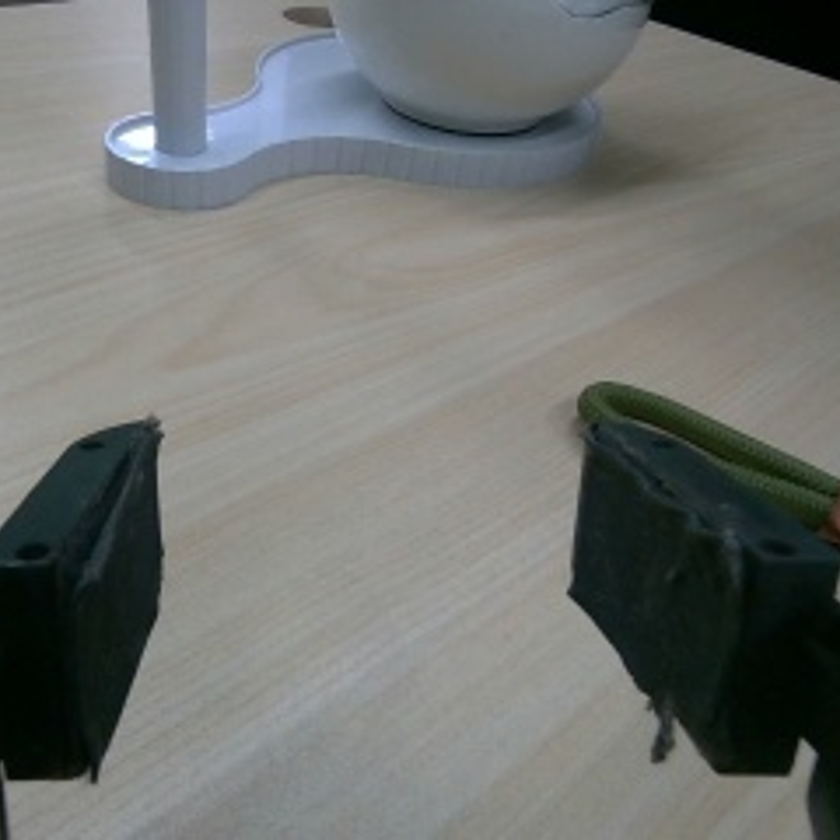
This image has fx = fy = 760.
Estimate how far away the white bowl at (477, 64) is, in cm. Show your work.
Real span ≈ 10.3 cm
Edges: (358, 66), (617, 66)
Apparent span = 617 - 358 = 259 px
Distance = focal length × real span / apparent span = 760 × 10.3 / 259 = 30.2 cm
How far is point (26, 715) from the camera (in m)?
0.070
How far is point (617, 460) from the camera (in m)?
0.089
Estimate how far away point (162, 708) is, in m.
0.137
